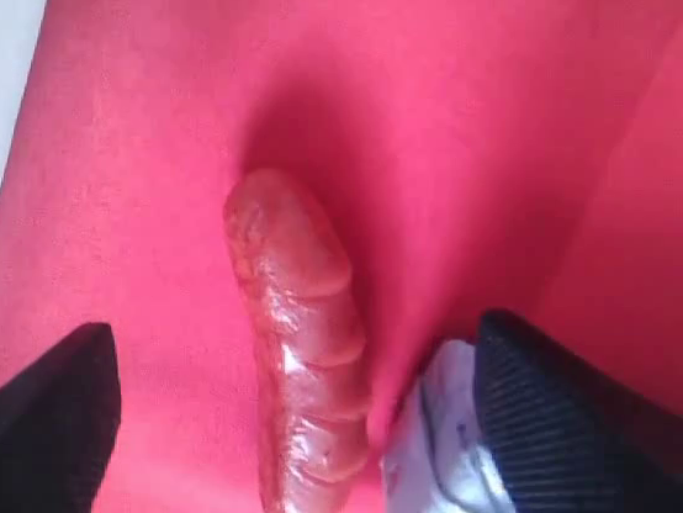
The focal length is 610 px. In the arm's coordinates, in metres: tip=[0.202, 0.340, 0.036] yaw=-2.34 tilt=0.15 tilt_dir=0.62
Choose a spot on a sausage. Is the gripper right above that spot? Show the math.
Sausage: at (295, 340)
Where the gripper would land: (303, 318)
Gap right in the image: about -0.002 m
Gap up in the image: about -0.006 m
Image right, in the arm's axes = (cos(yaw), sin(yaw)) = (cos(-2.34), sin(-2.34)) = (-0.696, -0.718)
Image up, in the arm's axes = (-sin(yaw), cos(yaw)) = (0.718, -0.696)
Move = gap right * image right + gap up * image up = -0.002 * (-0.696, -0.718) + (-0.006) * (0.718, -0.696) = (-0.003, 0.006) m
Goal = tip + move = (0.202, 0.340) + (-0.003, 0.006) = (0.199, 0.346) m
Distance to move = sqrt((-0.003)^2 + 0.006^2) = 0.007 m
Lined up (within 0.02 m)? 0.007 < 0.02, so yes
